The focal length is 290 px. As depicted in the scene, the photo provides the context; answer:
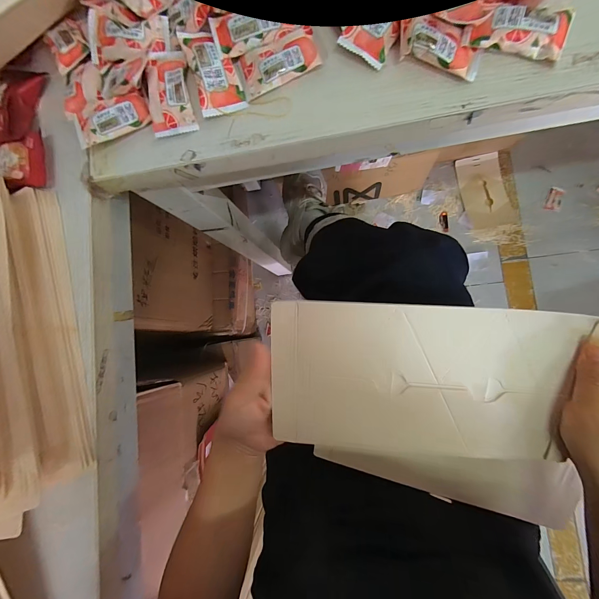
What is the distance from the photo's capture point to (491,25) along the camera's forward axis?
0.213m

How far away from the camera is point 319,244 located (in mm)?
530

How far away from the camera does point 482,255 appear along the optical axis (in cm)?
87.9

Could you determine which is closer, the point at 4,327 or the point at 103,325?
the point at 4,327

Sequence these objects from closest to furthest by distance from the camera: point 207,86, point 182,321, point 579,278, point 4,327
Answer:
point 4,327 → point 207,86 → point 182,321 → point 579,278

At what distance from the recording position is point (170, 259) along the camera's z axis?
1.813 ft

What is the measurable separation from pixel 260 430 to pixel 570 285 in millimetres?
1055

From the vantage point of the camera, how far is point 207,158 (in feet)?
0.841

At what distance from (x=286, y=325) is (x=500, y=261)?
907 millimetres

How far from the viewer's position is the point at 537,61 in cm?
21.6

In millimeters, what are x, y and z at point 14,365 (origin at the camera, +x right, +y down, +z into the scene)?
(-212, 49, 213)

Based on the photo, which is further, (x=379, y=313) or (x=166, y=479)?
(x=166, y=479)

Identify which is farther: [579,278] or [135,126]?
[579,278]

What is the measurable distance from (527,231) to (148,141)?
103.5 centimetres

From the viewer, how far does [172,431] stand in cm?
48.9

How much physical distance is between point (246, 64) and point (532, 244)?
98.2 centimetres

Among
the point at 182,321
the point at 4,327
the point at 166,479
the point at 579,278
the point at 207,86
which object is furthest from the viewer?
the point at 579,278

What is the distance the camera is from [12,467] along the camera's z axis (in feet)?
0.631

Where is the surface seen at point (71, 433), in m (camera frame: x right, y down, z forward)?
(-0.186, 0.109, 0.234)

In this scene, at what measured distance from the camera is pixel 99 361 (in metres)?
0.260

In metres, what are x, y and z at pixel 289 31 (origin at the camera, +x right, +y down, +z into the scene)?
(-0.008, -0.225, 0.241)

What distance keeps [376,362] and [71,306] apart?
272 mm

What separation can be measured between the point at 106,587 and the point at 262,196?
970 mm
